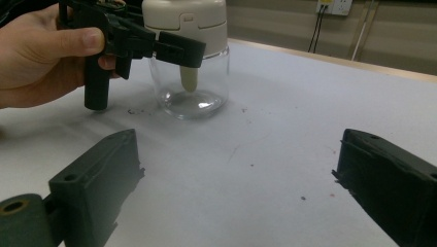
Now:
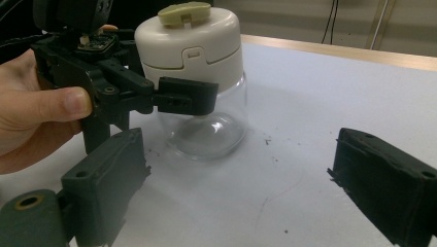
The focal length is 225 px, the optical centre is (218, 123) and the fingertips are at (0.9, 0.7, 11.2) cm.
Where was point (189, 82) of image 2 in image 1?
[183, 37]
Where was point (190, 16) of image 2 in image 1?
out of view
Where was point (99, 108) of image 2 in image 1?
[111, 43]
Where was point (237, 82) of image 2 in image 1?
[220, 52]
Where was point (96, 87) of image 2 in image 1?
[112, 25]
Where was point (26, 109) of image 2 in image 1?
[50, 41]
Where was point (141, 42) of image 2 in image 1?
[147, 6]
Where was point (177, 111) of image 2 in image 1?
[171, 59]
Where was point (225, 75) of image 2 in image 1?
[211, 41]
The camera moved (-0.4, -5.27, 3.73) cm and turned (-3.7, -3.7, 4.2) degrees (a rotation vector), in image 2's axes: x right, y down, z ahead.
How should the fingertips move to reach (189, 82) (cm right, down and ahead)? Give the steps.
Match in image 1: (183, 37)
Lens distortion: small
With the camera's turn undone = (183, 37) rotated by (3.7, 3.7, -4.2) degrees = (190, 23)
Disparity in y = 23 - 82 = -59 px
Pixels from centre = 23 - 123 = -100 px
Depth = (focal length * move down - pixels from centre * move ahead) / disparity = (225 * (-5.27) - (-100) * 3.73) / (-59) = (-1185.75 - (-373)) / (-59) = -812.75 / (-59) = 13.8 cm
Right of the camera = (x - centre x) * depth / focal length = (189 - 218) * 13.8 / 225 = -1.8 cm
Down from the camera = (y - centre y) * depth / focal length = (82 - 123) * 13.8 / 225 = -2.5 cm
From the fingertips = (right, down, depth) - fingertips = (-1.8, -2.5, 13.8) - (0.9, 0.7, 11.2) = (-2.7, -3.2, 2.6) cm
Between the fingers? no
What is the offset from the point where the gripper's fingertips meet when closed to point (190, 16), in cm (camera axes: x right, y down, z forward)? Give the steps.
Match in image 1: out of view, so can't triangulate
Depth ~ 14.1 cm
Right of the camera = (x - centre x) * depth / focal length = (190 - 218) * 14.1 / 225 = -1.8 cm
Down from the camera = (y - centre y) * depth / focal length = (16 - 123) * 14.1 / 225 = -6.7 cm
From the fingertips = (right, down, depth) - fingertips = (-1.8, -6.7, 14.1) - (0.9, 0.7, 11.2) = (-2.7, -7.4, 2.9) cm
Between the fingers? no
